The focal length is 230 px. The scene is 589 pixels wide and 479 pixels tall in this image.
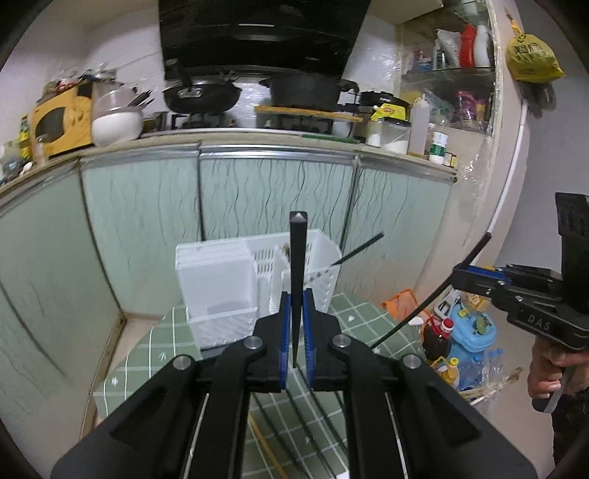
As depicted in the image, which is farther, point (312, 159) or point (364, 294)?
point (364, 294)

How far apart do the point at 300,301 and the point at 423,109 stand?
33.78 inches

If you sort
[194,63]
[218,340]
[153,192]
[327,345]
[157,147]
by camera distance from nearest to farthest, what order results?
1. [327,345]
2. [218,340]
3. [157,147]
4. [153,192]
5. [194,63]

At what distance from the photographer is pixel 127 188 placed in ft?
1.756

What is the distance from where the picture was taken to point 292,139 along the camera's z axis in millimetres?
567

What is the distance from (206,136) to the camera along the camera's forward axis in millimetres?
528

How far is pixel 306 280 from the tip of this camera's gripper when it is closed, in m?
0.199

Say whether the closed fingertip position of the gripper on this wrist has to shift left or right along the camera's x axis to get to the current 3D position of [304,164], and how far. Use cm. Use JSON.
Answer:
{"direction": "right", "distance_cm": 3.1}

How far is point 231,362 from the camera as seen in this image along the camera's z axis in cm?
6.7

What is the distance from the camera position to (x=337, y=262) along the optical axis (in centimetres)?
34.2

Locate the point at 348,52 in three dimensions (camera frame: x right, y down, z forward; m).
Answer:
(0.250, -0.883, 0.742)

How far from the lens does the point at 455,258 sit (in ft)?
2.339

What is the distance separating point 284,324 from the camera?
9.2 centimetres

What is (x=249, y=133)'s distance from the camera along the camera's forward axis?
56.3cm

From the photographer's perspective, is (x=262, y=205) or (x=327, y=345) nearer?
(x=327, y=345)

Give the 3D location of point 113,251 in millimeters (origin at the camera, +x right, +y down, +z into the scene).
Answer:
(-648, 27, 621)

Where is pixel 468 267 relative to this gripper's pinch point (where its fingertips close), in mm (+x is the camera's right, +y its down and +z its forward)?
(155, -14, 27)

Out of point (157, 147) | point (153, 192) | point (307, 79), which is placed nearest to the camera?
point (157, 147)

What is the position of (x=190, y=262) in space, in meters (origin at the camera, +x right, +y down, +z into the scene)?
(-0.135, 0.024, 0.272)

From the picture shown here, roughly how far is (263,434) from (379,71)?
1.507 meters

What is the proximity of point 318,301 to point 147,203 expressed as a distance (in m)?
0.568

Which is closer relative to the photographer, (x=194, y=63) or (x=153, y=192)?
(x=153, y=192)

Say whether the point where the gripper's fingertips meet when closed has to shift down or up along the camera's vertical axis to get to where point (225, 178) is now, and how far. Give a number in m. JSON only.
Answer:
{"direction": "up", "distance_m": 0.217}

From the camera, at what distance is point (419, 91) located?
0.836m

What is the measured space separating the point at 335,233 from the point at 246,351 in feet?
2.215

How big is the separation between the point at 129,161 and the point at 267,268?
0.527 metres

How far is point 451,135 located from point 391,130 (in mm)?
287
